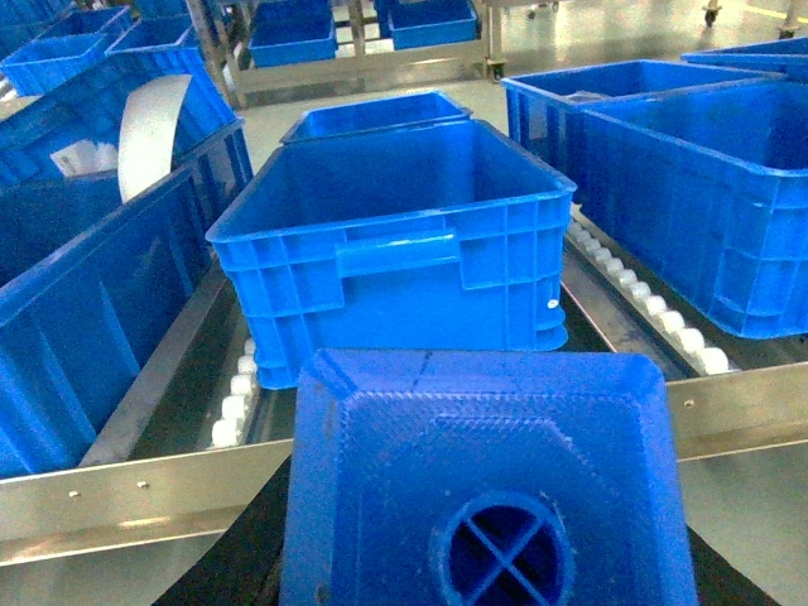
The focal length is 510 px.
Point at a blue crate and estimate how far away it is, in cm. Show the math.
Position in the image: (419, 251)
Endpoints: (228, 274), (565, 225)
Apparent size = √((565 - 228)² + (274 - 225)²) = 341 px
Physical size ≈ 29.4 cm
Distance from the camera = focal length × physical size / apparent size = 510 × 29.4 / 341 = 44.0 cm
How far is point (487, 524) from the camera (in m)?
0.06
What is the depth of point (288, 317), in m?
0.46
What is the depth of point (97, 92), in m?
0.77
